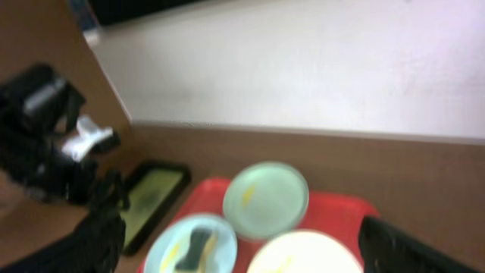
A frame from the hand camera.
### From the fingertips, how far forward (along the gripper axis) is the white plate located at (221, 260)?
25.0 centimeters along the approach axis.

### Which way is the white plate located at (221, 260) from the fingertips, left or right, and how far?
About 3.7 centimeters left, I think.

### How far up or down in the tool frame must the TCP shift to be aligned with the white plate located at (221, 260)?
Move the gripper 33.5 centimeters down.

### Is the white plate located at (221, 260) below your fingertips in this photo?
Yes.

